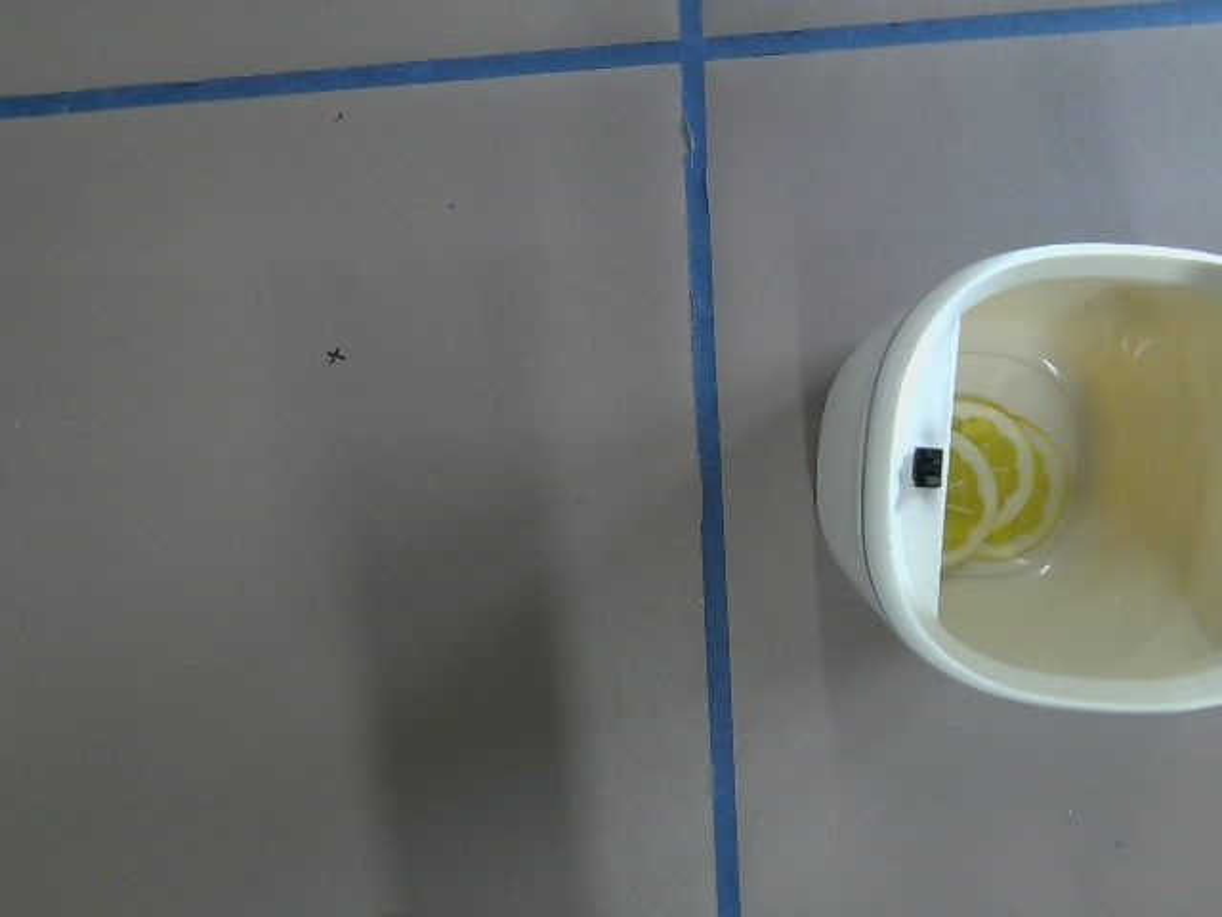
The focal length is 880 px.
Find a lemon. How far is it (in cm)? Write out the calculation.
Location: (974, 501)
Edge pixels: (967, 556), (976, 446)
Size in the image = √((976 − 967)² + (556 − 446)²) = 110 px
Real size ≈ 4.7 cm
Depth = focal length × real size ÷ size in the image = 880 × 4.7 ÷ 110 = 37.6 cm
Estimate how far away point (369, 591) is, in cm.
40.4
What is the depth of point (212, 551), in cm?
40.8
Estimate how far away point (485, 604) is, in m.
0.401
